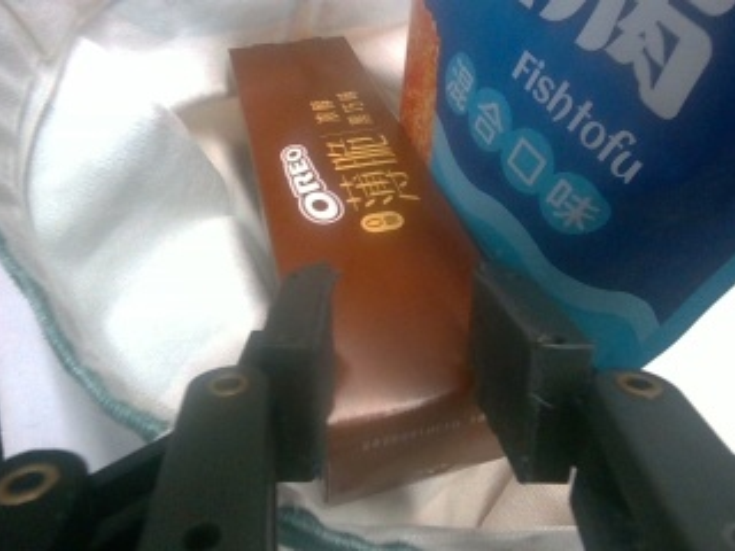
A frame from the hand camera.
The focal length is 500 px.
1. What depth does the camera see the surface at (65, 150) at? Round it. Answer in a sentence.
I'd say 15 centimetres.
2. Is the box at (377, 251) less than 9 centimetres away from where the picture was taken? (yes/no)
No
3. What distance separates the surface at (370, 205) from the camera? Round it. Tell me briefly.
Approximately 14 centimetres.
4. Estimate the distance between the camera and the surface at (334, 134). Round it. Answer in a sentence.
It's 17 centimetres away.
5. Tell me: the surface at (125, 171) or the blue bag at (616, 138), which is nearer the camera? Answer in a sentence.
The nearer one is the blue bag at (616, 138).
6. What is the depth value of the surface at (288, 446)? Round it. Tell me briefly.
Maybe 8 centimetres.
7. whether the surface at (612, 86) is farther from the viewer than the surface at (136, 462)
(yes/no)
Yes
